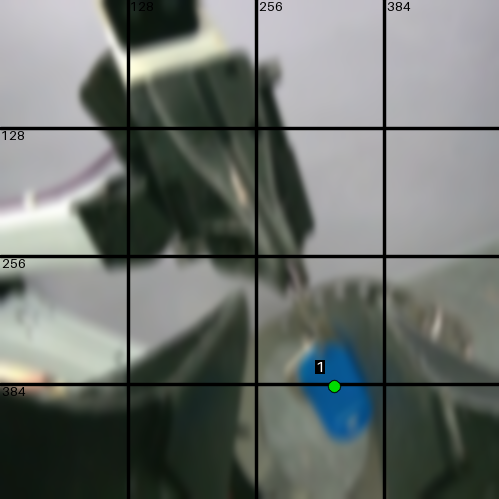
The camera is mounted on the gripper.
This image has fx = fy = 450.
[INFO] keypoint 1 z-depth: 17.2 centimetres
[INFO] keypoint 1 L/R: right
